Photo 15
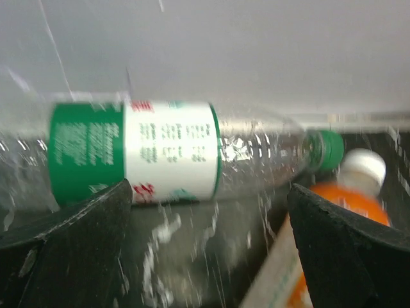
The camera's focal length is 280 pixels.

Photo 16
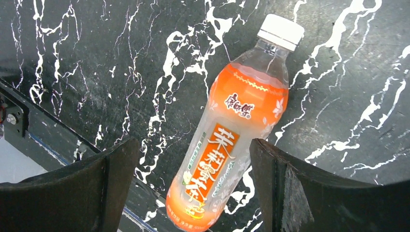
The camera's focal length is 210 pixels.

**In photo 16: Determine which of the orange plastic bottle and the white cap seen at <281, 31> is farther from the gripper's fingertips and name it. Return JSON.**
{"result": "white cap"}

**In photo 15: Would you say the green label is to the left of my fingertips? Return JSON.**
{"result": true}

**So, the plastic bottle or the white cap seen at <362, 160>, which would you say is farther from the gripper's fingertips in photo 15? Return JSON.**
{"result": "white cap"}

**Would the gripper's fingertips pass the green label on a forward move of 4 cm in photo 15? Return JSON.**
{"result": true}

